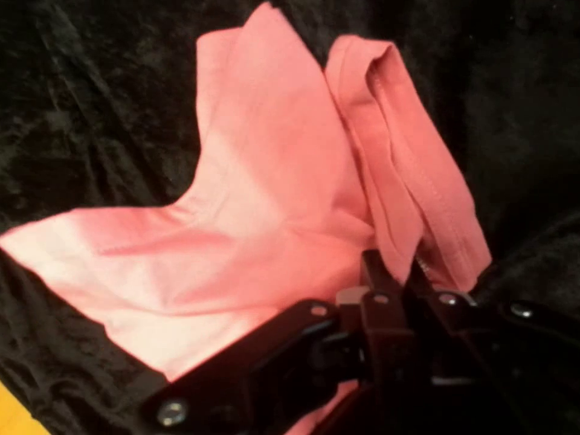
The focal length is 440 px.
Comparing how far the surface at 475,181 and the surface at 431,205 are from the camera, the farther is the surface at 475,181.
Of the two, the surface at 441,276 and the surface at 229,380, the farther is the surface at 441,276.
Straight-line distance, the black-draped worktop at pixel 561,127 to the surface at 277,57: 12.4 centimetres.
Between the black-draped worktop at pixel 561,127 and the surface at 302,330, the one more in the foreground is the surface at 302,330.
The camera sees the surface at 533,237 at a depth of 19.5 centimetres.
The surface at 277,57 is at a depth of 19.3 centimetres.
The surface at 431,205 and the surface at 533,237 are 6.3 centimetres apart.
